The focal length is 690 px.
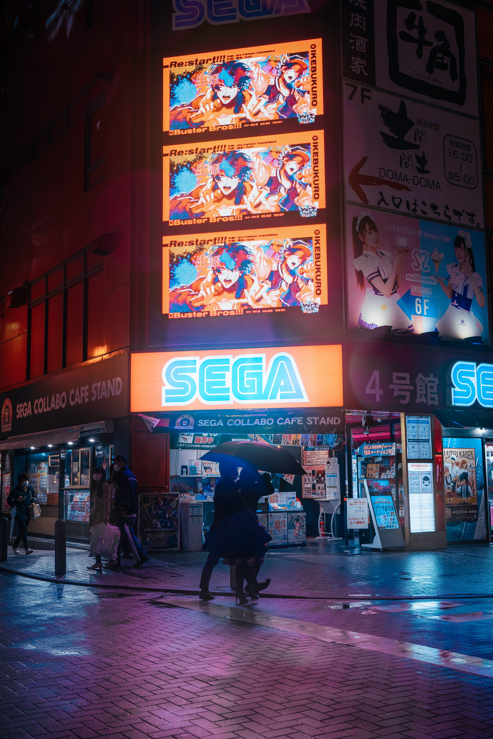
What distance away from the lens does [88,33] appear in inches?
800

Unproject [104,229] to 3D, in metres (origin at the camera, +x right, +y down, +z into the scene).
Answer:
(-3.77, -3.72, 18.50)

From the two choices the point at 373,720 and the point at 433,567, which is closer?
the point at 373,720

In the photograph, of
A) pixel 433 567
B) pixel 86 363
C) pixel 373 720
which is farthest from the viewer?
pixel 86 363

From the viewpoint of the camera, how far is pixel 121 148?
18.0 metres

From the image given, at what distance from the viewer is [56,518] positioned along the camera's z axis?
2092 centimetres

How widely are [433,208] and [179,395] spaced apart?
813cm

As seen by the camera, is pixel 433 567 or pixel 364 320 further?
pixel 364 320

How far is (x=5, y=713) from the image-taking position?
5.18 m

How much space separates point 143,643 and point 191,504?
8.82 m

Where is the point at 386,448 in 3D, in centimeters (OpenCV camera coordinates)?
(344, 194, 1709)

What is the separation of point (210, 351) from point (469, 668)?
11290 millimetres

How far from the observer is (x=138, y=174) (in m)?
17.5

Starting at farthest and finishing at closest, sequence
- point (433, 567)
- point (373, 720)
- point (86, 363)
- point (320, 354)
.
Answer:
point (86, 363)
point (320, 354)
point (433, 567)
point (373, 720)

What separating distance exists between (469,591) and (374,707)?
6.12 metres

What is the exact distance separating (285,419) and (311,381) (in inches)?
43.1

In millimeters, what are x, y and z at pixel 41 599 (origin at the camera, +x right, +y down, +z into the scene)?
(-3123, 3498, 10551)

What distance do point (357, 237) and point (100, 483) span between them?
8.21 metres

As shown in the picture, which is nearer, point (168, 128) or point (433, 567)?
point (433, 567)

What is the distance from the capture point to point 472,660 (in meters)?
6.61

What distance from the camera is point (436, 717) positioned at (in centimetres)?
505

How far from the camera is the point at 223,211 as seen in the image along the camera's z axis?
56.6 ft

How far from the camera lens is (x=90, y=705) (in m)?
5.35
